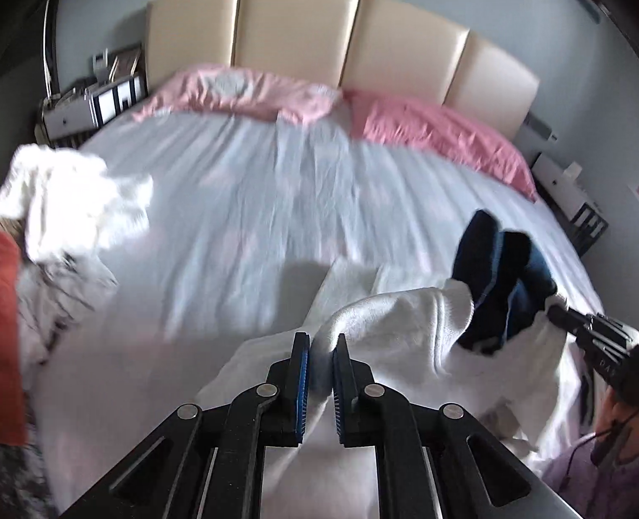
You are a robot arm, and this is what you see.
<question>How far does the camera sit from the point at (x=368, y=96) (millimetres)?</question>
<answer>Roughly 756 millimetres.</answer>
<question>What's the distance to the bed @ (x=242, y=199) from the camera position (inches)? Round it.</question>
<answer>Roughly 16 inches.</answer>
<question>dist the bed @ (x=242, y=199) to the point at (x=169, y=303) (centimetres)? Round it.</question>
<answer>Roughly 21 centimetres.</answer>
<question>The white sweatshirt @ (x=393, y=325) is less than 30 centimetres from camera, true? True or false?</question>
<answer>True.</answer>
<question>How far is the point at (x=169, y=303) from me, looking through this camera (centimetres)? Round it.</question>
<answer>Roughly 27 centimetres.</answer>
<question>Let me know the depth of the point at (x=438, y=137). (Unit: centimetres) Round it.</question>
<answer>Roughly 68 centimetres.</answer>
